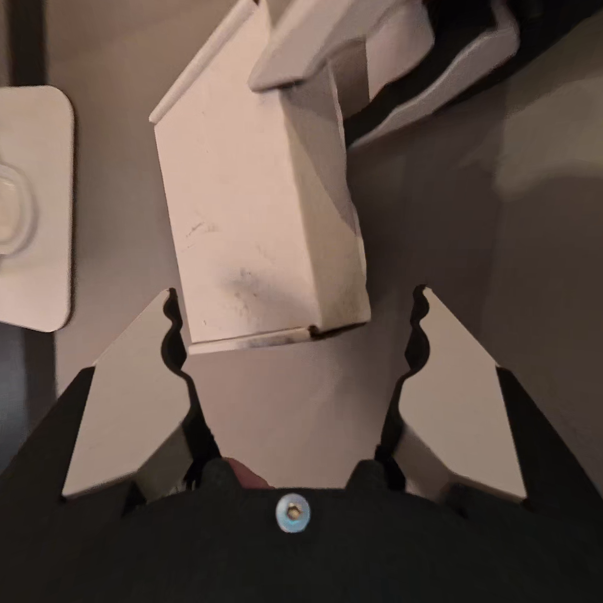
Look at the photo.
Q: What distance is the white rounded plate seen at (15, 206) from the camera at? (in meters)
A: 0.275
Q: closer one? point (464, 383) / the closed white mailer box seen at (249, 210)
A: point (464, 383)
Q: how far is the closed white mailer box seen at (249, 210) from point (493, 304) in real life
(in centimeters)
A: 16.6
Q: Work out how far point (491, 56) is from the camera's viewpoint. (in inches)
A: 5.4
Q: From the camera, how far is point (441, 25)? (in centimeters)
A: 14.2
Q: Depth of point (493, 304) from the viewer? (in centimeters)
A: 19.2
